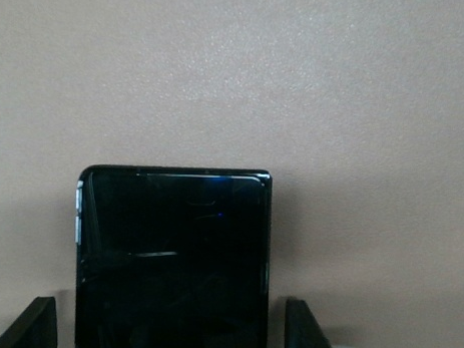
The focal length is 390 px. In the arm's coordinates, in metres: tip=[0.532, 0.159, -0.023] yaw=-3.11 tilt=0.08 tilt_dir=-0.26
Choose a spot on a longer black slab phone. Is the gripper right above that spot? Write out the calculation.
Longer black slab phone: at (171, 262)
Spot straight below the gripper: (172, 307)
Gap right in the picture ≈ 0.004 m
Gap up in the picture ≈ 0.028 m
Picture right, in the arm's axes = (cos(yaw), sin(yaw)) = (cos(-3.11), sin(-3.11)) = (-1.000, -0.032)
Picture up, in the arm's axes = (-sin(yaw), cos(yaw)) = (0.032, -1.000)
Move = gap right × picture right + gap up × picture up = 0.004 × (-1.000, -0.032) + 0.028 × (0.032, -1.000) = (-0.003, -0.028) m
Target = tip + move = (0.532, 0.159) + (-0.003, -0.028) = (0.529, 0.131) m
Length of the move = √((-0.003)² + (-0.028)²) = 0.028 m
Lined up (within 0.02 m)? 0.028 ≥ 0.02, so no
